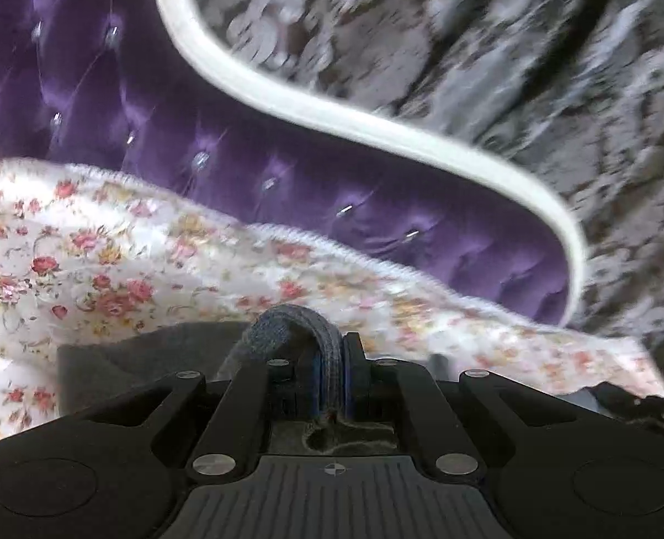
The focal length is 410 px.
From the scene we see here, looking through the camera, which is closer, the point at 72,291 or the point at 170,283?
the point at 72,291

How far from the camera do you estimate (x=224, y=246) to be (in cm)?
38.0

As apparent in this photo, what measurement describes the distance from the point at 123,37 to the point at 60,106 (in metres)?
0.103

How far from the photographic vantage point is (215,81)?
16.64 inches

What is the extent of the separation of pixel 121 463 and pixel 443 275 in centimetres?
52.4

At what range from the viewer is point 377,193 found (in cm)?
48.9

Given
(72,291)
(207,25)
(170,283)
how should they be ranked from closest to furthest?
(72,291) → (170,283) → (207,25)

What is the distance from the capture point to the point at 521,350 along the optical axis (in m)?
0.496

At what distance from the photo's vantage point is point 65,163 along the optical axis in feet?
1.270

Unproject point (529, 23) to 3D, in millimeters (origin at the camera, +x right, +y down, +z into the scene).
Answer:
(253, -310, 410)

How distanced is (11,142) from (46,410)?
0.345 meters

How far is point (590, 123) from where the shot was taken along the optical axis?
49.5 centimetres

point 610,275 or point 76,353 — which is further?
point 610,275

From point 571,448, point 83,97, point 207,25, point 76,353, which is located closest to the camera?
point 571,448

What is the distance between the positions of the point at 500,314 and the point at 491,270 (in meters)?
0.066

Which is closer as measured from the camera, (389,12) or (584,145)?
(389,12)

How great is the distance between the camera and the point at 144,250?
1.085ft

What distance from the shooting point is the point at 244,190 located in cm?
46.7

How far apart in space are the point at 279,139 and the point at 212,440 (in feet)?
1.411

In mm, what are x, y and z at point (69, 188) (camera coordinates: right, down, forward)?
(-243, -72, 318)

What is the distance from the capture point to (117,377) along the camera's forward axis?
8.24 inches

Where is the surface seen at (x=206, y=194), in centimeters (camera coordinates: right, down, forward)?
(-14.6, -8.7, 45.9)

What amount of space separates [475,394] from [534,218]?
54.6 cm
